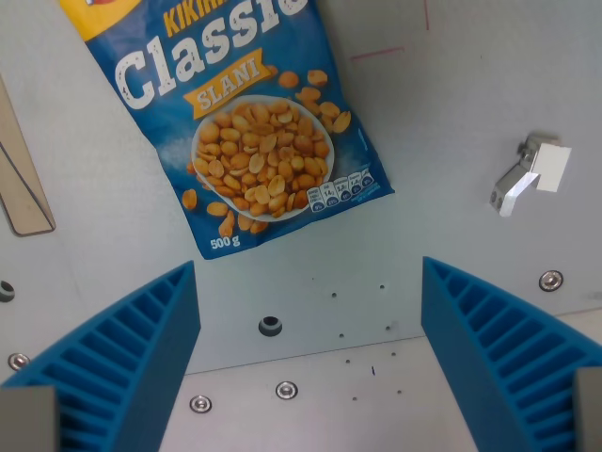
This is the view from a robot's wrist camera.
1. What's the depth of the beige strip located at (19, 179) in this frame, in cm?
39.0 centimetres.
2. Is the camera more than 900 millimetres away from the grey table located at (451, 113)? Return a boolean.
False
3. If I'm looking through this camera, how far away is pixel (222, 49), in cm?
The camera is 32.2 centimetres from pixel (222, 49).
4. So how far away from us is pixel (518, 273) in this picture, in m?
Pixel (518, 273) sits about 0.426 metres away.
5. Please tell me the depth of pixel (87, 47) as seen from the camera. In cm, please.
The depth is 33.1 centimetres.
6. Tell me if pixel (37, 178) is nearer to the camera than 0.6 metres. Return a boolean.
True
